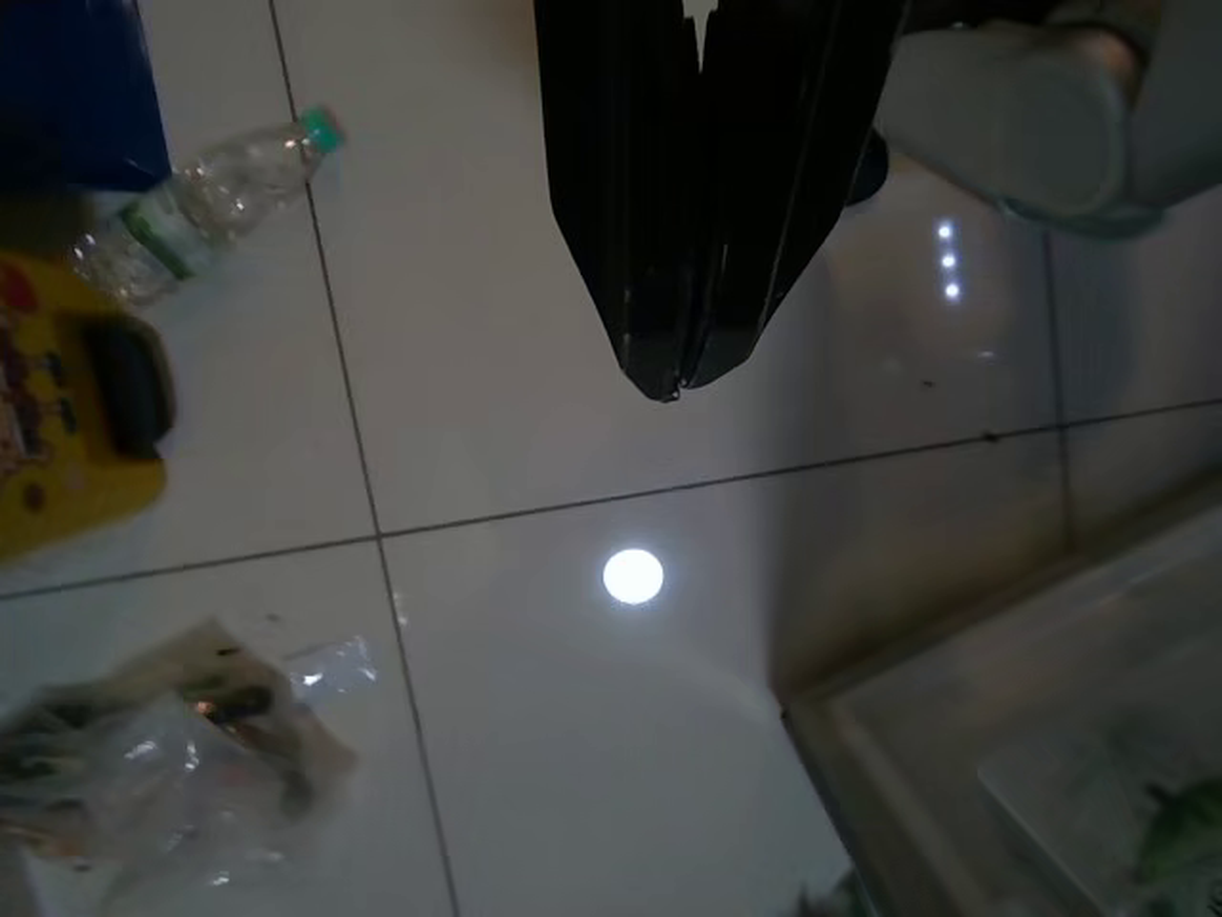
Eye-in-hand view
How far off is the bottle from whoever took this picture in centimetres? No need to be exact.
52 cm
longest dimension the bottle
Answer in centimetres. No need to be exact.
21 cm
